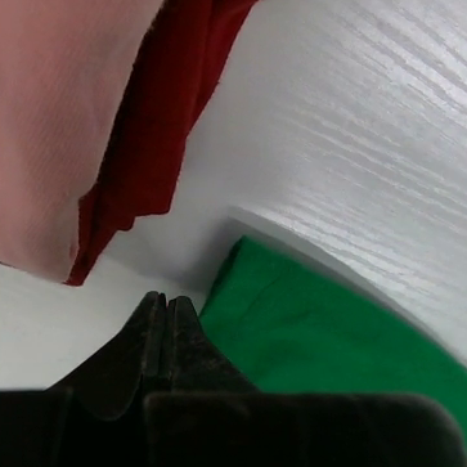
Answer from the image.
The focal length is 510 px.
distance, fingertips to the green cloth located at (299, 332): 4.4 cm
